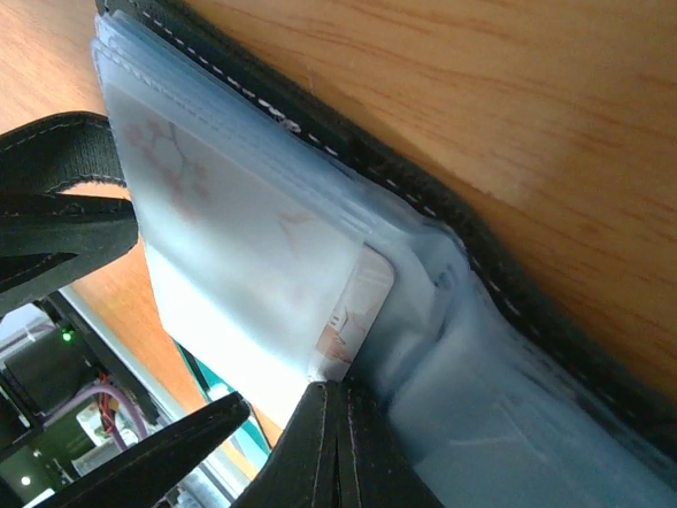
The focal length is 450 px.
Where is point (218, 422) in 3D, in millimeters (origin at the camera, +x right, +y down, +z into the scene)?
(-22, 31, 85)

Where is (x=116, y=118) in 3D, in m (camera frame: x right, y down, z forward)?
(-0.039, -0.023, 0.077)

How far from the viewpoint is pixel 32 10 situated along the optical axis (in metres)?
0.11

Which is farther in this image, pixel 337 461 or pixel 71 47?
pixel 71 47

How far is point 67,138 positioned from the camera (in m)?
0.11

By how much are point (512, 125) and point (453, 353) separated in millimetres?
27

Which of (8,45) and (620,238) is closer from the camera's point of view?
(620,238)

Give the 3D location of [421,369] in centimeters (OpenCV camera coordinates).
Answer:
(1.2, 1.6, 6.4)

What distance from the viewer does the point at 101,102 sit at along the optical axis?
113 millimetres

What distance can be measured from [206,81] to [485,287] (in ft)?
0.15

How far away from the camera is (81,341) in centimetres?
40.4

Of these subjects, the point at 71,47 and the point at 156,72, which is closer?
the point at 156,72

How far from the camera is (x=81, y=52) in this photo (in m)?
0.10

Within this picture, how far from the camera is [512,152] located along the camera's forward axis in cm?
4.5

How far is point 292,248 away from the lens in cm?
6.8

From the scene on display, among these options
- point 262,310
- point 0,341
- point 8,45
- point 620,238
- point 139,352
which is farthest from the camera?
point 0,341

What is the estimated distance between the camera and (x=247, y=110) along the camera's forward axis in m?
0.06

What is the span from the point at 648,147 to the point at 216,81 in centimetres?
5.3

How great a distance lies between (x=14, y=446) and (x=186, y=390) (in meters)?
0.22

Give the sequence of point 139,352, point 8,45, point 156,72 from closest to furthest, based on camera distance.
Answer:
point 156,72, point 8,45, point 139,352

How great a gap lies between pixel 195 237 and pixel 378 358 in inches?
1.62

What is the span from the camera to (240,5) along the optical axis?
0.195ft

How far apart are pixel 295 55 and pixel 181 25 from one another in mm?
20
